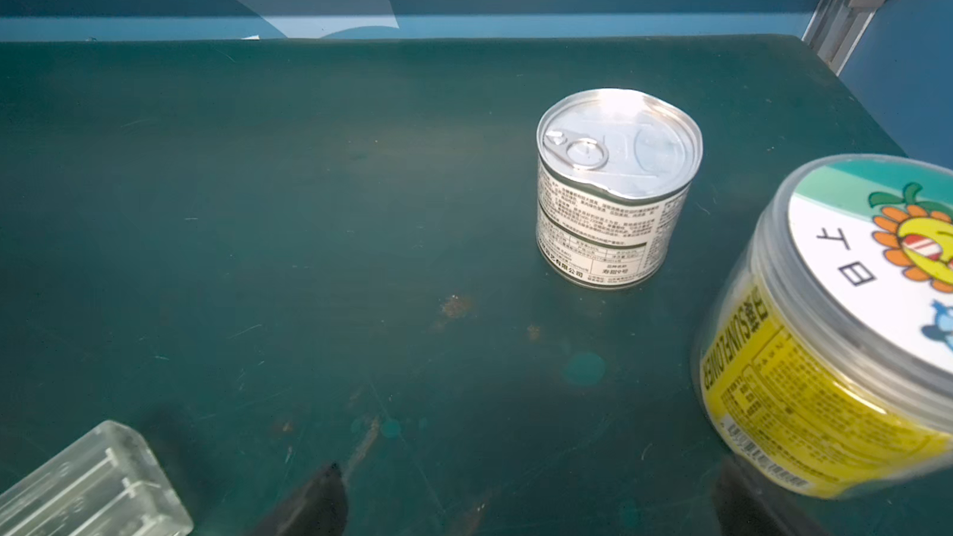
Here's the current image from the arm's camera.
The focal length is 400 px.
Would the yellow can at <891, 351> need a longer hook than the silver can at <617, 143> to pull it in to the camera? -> No.
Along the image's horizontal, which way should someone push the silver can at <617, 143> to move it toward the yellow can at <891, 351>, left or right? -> Right.
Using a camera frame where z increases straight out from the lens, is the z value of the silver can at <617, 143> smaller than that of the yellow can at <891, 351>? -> No.
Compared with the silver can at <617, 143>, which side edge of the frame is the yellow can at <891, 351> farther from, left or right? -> Left.
